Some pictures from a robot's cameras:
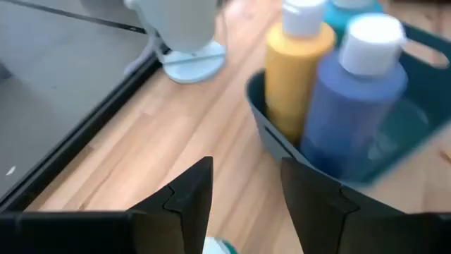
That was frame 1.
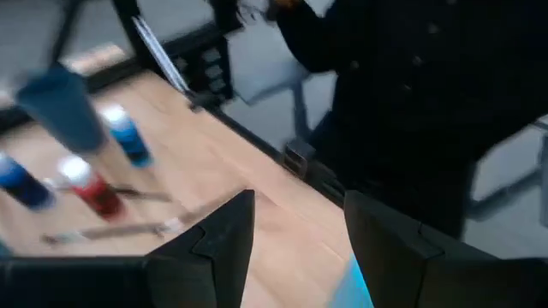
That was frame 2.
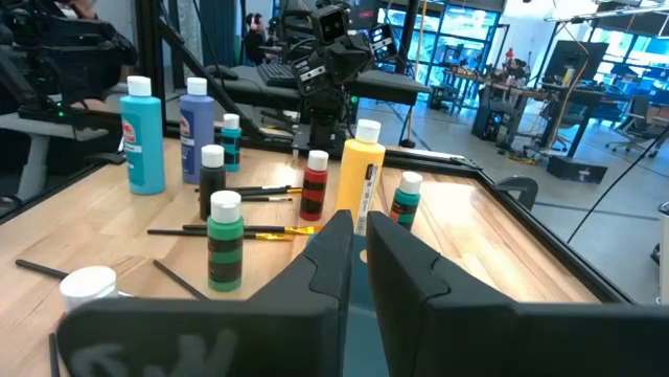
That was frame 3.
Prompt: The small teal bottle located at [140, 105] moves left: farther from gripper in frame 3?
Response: yes

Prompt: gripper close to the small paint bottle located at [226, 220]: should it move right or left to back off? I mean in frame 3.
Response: right

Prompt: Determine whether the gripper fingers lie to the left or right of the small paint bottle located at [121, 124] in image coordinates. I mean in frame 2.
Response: right

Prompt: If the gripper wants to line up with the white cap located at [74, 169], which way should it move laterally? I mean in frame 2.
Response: left

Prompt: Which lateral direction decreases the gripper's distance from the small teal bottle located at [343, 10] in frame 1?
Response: right

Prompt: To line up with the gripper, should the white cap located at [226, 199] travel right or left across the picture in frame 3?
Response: right

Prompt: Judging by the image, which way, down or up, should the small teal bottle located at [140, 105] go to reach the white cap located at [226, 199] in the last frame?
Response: down

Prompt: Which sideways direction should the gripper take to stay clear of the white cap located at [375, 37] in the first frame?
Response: left

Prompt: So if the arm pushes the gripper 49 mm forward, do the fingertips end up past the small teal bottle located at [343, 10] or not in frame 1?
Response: no

